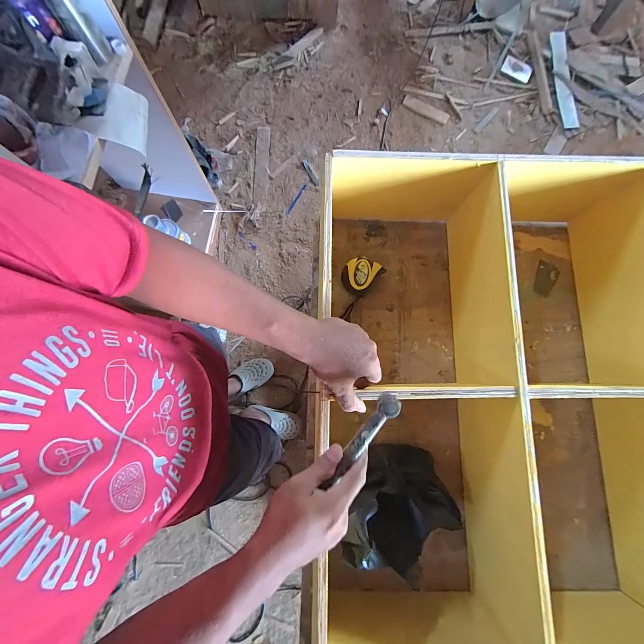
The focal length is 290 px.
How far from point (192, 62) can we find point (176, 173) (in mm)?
1171

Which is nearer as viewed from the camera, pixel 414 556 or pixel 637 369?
pixel 414 556

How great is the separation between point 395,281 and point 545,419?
1.443 feet

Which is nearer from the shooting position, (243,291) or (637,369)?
(243,291)

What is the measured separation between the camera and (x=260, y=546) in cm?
30.4

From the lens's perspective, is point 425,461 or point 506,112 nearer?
point 425,461

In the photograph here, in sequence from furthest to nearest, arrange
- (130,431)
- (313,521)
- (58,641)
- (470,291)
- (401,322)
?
1. (401,322)
2. (470,291)
3. (313,521)
4. (130,431)
5. (58,641)

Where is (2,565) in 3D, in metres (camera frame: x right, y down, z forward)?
(-0.179, 0.137, 0.163)

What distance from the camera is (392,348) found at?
642mm

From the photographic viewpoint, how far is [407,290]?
666 millimetres

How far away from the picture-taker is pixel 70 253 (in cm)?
24.4

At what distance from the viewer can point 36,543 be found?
0.180m

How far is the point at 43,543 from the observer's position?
0.184 metres

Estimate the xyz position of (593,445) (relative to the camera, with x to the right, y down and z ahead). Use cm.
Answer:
(58.9, 26.7, 62.8)

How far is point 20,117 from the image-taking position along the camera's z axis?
2.037ft

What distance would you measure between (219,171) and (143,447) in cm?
171.0

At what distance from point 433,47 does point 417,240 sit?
1.915 meters

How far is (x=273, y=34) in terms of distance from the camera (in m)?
1.879

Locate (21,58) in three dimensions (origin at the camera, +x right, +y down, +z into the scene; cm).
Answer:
(-62.7, -55.0, 60.6)

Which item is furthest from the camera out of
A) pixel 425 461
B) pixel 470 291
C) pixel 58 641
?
pixel 470 291

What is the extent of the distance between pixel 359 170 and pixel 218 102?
5.957ft

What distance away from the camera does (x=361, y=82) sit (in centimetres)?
176.2

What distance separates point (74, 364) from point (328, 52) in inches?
94.07
